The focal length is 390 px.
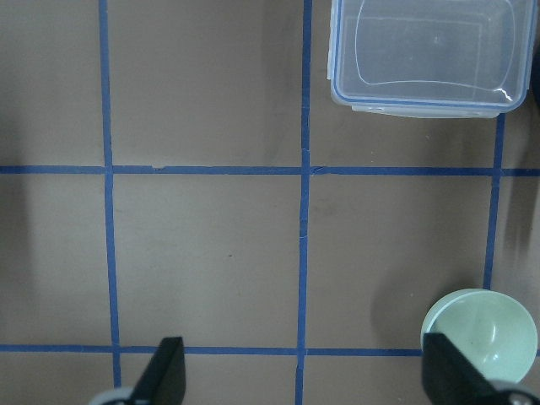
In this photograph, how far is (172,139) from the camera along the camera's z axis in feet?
1.564

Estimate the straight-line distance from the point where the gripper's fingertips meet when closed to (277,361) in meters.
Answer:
0.384

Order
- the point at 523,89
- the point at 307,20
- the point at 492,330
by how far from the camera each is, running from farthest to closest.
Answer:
the point at 492,330
the point at 307,20
the point at 523,89

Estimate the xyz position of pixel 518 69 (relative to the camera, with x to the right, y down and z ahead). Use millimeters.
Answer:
(248, -134, 392)

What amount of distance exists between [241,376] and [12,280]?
321 millimetres

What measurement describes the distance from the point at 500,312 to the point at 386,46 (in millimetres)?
343

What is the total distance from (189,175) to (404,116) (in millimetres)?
269

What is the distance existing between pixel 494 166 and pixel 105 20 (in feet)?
1.631

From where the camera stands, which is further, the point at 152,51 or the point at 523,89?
the point at 152,51

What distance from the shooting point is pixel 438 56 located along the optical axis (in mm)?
394

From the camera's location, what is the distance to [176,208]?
1.599 feet

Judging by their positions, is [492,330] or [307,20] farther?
[492,330]

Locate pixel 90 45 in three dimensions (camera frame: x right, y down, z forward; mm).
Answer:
(-214, -185, 463)

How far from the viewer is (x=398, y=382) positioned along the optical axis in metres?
0.516

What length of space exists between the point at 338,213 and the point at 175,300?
236mm

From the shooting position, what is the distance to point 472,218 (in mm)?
486

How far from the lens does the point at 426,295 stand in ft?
1.641

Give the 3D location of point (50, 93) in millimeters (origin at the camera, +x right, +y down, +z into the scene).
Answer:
(-267, -132, 471)

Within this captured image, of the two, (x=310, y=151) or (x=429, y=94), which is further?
(x=310, y=151)

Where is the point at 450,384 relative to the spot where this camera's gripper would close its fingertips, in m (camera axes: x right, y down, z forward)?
(0.044, -0.001, -0.038)

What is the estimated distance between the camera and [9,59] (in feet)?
1.530

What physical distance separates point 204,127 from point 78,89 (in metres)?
0.157

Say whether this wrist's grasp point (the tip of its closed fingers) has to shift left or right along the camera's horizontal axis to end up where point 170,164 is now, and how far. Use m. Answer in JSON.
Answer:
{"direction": "left", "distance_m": 0.135}

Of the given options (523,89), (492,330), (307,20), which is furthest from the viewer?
(492,330)

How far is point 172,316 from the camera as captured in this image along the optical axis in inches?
19.95

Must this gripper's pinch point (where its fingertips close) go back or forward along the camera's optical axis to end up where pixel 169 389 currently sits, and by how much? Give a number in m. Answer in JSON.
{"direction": "back", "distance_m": 0.036}

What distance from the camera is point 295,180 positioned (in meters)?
0.482
